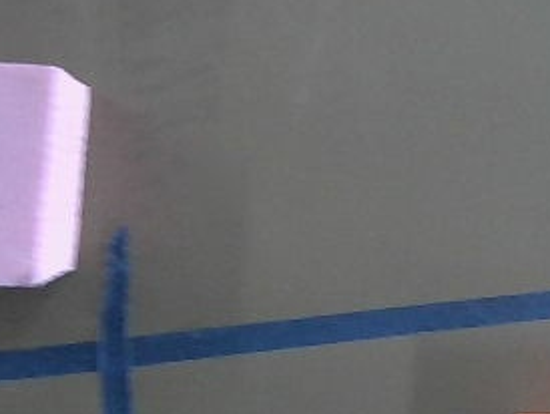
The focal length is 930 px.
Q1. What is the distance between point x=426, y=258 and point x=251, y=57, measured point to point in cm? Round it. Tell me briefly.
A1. Around 9 cm, point to point.

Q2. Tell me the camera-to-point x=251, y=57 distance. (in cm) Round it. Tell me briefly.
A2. About 33 cm from the camera.

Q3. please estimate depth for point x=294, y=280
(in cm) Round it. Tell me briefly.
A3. Looks like 33 cm.

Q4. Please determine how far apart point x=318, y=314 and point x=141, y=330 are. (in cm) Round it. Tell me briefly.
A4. Around 6 cm, point to point.

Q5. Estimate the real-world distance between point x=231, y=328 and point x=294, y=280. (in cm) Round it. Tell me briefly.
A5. It's about 3 cm.

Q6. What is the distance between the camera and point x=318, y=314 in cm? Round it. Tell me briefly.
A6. Around 33 cm.

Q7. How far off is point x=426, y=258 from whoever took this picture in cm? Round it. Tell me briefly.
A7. 33 cm from the camera.

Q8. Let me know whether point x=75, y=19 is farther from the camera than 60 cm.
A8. No.

